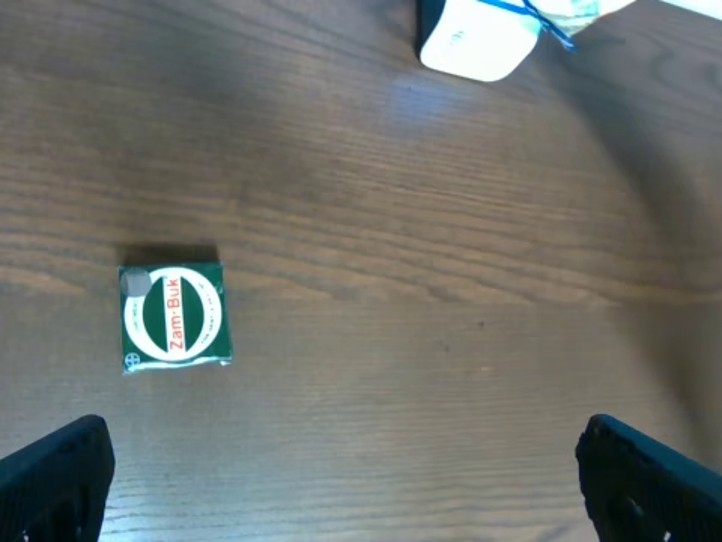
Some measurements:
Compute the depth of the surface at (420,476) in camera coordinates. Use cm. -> Roughly 35.9 cm from the viewpoint.
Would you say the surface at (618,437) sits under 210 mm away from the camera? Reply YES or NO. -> YES
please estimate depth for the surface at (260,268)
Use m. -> Depth: 0.339 m.
